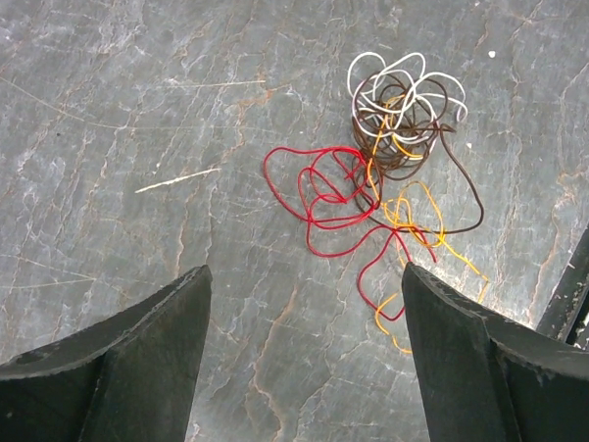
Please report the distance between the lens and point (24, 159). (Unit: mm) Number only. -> 348
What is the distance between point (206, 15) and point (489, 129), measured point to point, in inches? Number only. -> 10.9
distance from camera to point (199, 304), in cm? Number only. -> 13.3
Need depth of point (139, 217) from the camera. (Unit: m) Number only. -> 0.342
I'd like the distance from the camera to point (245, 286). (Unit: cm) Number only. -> 33.3
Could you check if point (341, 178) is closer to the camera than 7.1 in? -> No.
